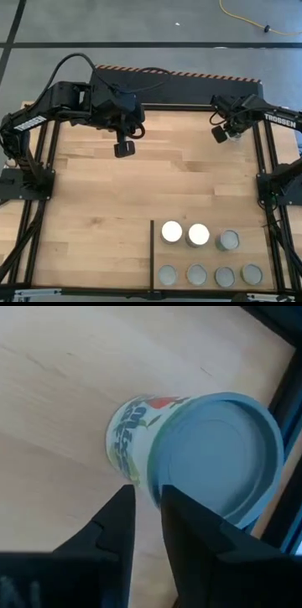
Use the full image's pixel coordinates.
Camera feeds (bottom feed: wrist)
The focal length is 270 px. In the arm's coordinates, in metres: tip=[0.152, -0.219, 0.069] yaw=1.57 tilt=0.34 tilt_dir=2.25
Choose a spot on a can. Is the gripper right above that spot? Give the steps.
Can: pixel (204, 457)
Where the gripper would land: (104, 465)
Offset right in the image ≈ 0.030 m
Offset up in the image ≈ 0.015 m
Image right, in the arm's axes = (cos(yaw), sin(yaw)) = (cos(1.57), sin(1.57)) = (0.001, 1.000)
Image up, in the arm's axes = (-sin(yaw), cos(yaw)) = (-1.000, 0.001)
Move = offset right · image right + offset up · image up = 0.030 · (0.001, 1.000) + 0.015 · (-1.000, 0.001) = (-0.015, 0.030) m
Goal = tip + move = (0.152, -0.219) + (-0.015, 0.030) = (0.137, -0.189) m
Length of the move = √((-0.015)² + 0.030²) = 0.034 m
Lined up (within 0.02 m)? 0.034 ≥ 0.02, so no
